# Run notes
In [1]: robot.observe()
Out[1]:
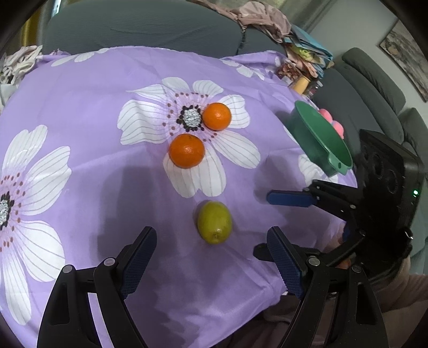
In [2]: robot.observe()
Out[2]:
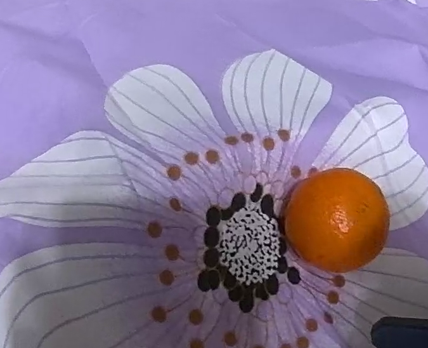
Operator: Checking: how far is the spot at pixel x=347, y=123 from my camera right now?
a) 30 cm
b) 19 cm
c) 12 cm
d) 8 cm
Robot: b
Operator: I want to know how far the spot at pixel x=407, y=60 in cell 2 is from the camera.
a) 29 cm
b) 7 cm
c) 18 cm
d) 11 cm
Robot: a
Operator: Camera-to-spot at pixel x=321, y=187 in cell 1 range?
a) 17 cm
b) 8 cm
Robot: a
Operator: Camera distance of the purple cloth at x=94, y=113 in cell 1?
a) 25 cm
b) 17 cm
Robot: b
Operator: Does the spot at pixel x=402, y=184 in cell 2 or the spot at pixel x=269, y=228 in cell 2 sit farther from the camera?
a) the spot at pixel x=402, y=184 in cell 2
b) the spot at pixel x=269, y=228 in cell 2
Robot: a
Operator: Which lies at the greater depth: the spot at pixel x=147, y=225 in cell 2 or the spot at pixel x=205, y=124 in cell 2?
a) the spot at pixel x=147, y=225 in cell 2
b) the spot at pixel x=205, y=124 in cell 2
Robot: b
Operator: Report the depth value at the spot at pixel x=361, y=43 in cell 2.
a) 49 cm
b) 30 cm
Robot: b
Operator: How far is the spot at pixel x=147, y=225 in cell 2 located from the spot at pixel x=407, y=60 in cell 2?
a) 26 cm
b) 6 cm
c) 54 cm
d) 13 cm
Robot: a
